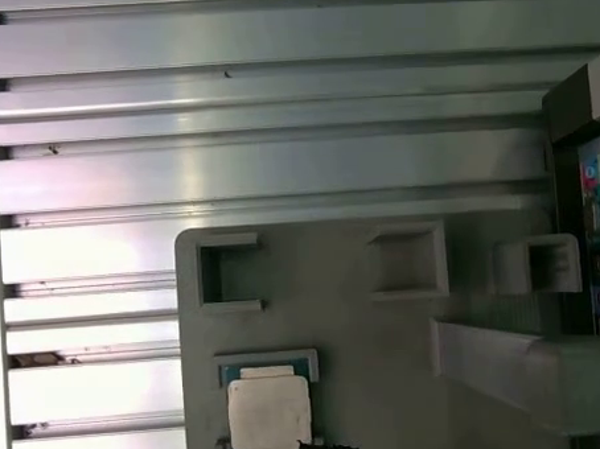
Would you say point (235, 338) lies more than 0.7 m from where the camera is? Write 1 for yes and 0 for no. 0
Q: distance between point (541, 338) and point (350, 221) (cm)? Approximately 14.3 cm.
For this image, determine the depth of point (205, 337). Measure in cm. The depth is 28.7 cm.
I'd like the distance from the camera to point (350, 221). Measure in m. I'd estimate 0.299 m.
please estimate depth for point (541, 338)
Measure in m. It's roughly 0.172 m from the lens.
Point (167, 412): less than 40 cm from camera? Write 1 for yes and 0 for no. 1
